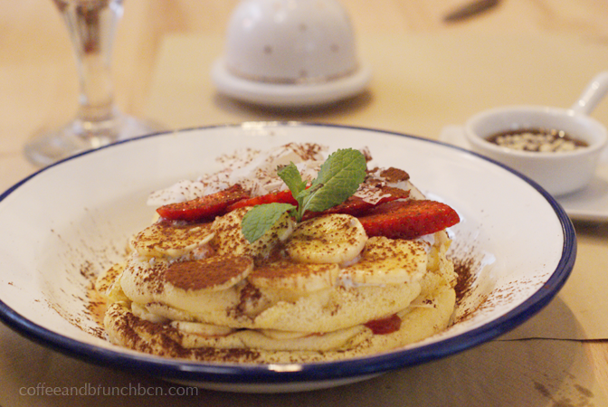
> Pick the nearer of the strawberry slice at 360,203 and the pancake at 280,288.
the pancake
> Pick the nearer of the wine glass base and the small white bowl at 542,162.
the small white bowl
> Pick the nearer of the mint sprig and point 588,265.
the mint sprig
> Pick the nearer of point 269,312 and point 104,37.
point 269,312
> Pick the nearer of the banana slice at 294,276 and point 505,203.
the banana slice at 294,276
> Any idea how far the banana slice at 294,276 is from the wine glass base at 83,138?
292 millimetres
